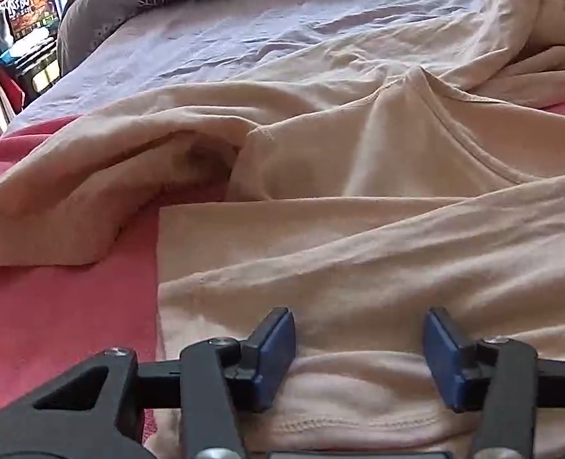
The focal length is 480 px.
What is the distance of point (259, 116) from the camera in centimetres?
24.8

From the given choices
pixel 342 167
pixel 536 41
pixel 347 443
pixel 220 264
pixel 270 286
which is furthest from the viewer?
pixel 536 41

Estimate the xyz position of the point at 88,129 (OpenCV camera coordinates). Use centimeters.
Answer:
(-10.3, -5.1, 23.3)

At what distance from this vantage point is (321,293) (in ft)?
0.547

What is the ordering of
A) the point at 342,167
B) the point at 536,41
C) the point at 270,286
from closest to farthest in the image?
the point at 270,286
the point at 342,167
the point at 536,41

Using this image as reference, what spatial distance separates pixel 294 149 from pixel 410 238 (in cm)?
8.0

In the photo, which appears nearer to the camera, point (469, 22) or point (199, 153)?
point (199, 153)

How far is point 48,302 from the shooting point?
213 mm

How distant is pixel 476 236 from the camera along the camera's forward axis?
169 mm

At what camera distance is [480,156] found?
0.222m

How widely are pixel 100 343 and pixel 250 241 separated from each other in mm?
78

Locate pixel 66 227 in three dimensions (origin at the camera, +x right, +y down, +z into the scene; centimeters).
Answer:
(-11.2, 0.0, 22.9)

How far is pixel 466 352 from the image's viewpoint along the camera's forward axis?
0.339 ft

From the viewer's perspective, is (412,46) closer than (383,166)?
No

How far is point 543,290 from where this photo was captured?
0.456 ft

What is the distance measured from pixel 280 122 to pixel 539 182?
0.125 metres

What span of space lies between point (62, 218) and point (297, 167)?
12.4cm

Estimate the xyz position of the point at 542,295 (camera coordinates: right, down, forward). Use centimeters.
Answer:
(8.4, 2.3, 13.9)

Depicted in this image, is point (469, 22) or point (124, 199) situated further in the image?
point (469, 22)

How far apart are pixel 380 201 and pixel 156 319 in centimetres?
10.4

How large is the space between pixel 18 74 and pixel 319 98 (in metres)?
1.532

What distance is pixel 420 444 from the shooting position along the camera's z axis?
4.49 inches

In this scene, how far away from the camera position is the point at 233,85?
259 mm
